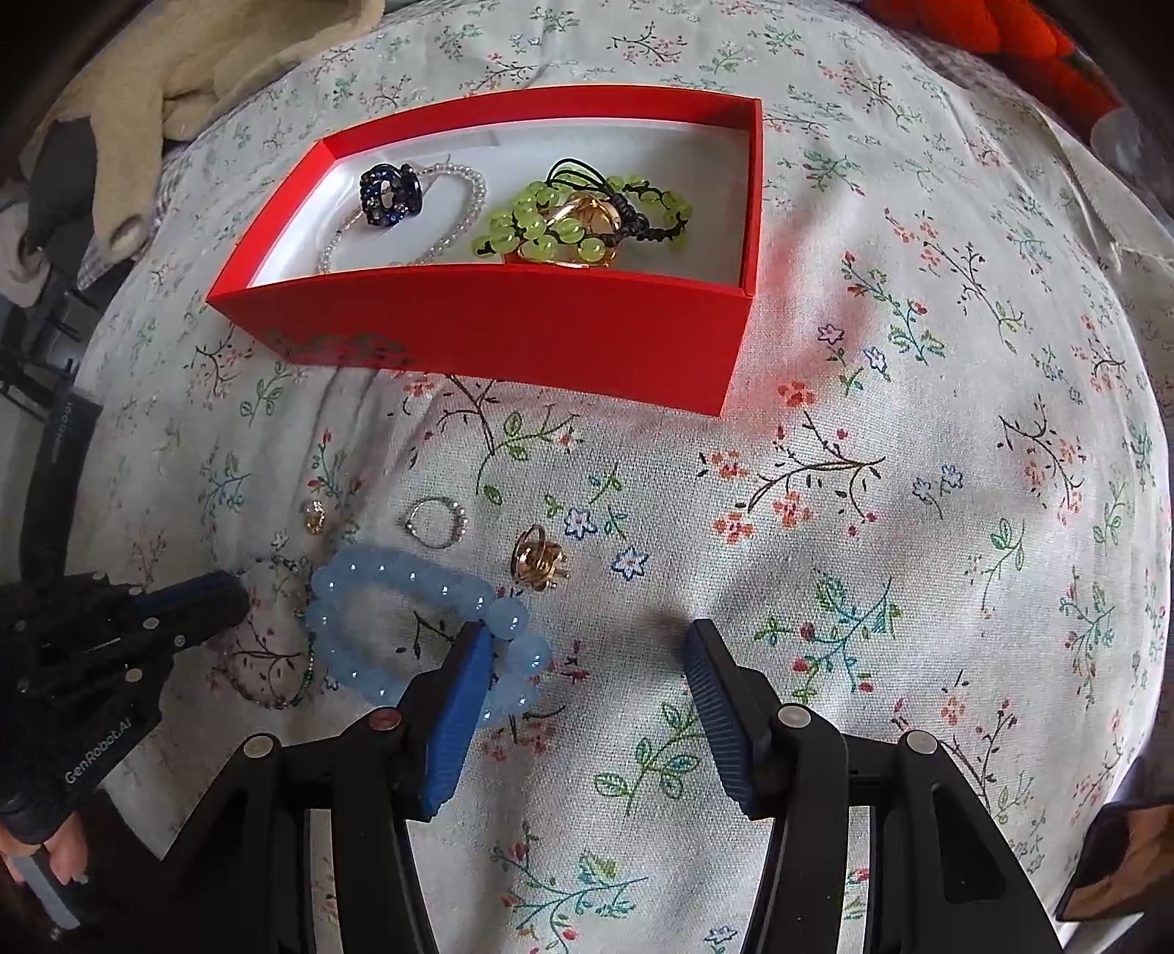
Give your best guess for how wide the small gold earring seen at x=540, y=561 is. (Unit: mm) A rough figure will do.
16 millimetres

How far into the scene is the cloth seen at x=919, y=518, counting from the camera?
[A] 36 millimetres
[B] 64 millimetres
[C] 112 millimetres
C

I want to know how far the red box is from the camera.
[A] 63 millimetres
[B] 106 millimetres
B

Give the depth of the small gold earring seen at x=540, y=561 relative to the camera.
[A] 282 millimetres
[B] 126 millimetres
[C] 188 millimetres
B

